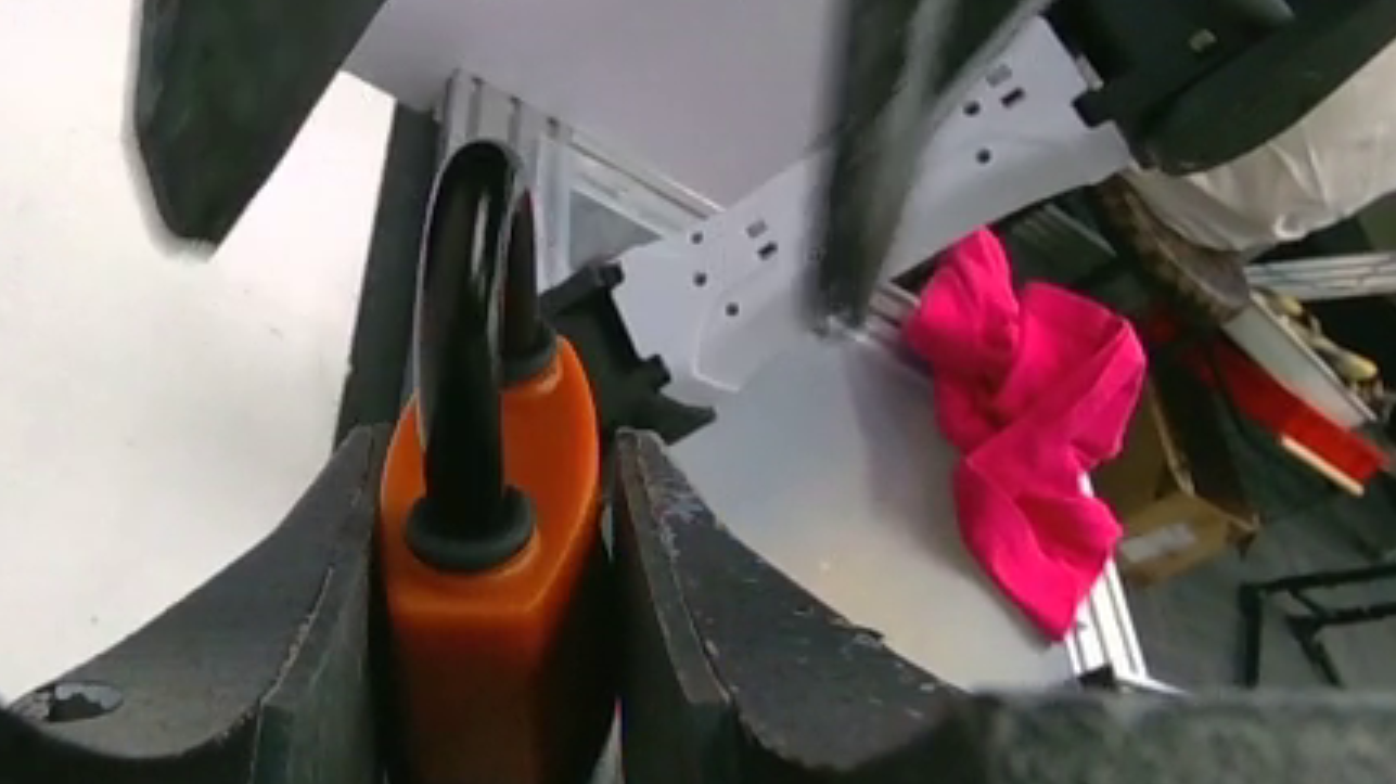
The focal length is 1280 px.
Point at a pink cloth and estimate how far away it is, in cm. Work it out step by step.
Pixel: (1042, 369)
Opposite edges: (960, 451), (1135, 402)
Apparent size = √((1135 - 960)² + (451 - 402)²) = 182 px
Real size ≈ 12.4 cm
Depth = focal length × real size / apparent size = 1280 × 12.4 / 182 = 87.2 cm
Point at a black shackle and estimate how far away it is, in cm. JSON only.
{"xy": [486, 336], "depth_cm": 10.7}
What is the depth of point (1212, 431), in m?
2.558
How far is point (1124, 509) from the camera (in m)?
2.509
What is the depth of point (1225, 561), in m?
2.962
